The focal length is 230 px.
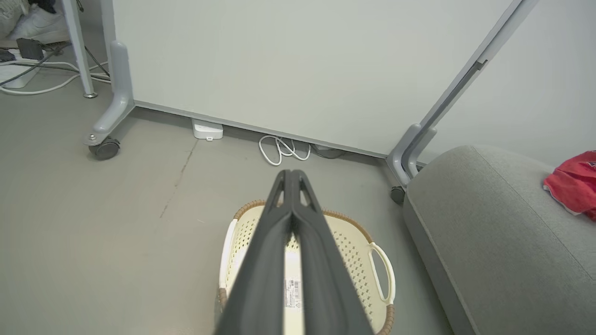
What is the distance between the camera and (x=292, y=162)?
31.92 inches

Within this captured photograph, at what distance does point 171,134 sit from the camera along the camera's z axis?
2.364 feet

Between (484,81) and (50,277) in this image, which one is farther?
(484,81)

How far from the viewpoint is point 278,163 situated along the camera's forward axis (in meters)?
0.779

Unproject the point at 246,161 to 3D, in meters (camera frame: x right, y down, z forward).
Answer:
(-0.164, 0.006, 0.742)

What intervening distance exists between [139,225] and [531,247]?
76.3cm

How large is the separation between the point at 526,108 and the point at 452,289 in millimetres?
750

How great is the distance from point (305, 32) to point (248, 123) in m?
0.324

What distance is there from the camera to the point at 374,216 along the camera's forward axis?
2.442 feet

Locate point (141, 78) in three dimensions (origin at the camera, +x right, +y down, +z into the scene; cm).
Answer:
(-43.4, -22.8, 62.6)

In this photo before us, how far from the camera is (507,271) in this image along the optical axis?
0.394m

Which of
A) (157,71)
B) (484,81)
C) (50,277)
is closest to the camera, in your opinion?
(50,277)

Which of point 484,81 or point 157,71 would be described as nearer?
point 157,71

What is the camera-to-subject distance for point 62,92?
0.700 m

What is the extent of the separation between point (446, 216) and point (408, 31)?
1.602ft

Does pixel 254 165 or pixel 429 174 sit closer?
pixel 429 174

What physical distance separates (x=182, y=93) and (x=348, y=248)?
0.618 meters

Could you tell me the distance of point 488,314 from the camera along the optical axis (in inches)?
15.82

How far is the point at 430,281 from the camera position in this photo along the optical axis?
62.0 cm

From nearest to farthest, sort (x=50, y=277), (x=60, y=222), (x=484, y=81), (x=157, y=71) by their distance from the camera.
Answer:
(x=50, y=277), (x=60, y=222), (x=157, y=71), (x=484, y=81)

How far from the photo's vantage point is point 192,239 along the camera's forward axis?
1.656 feet

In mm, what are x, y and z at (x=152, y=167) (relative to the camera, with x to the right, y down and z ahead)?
(-387, 21, 608)

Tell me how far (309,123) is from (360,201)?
1.036ft
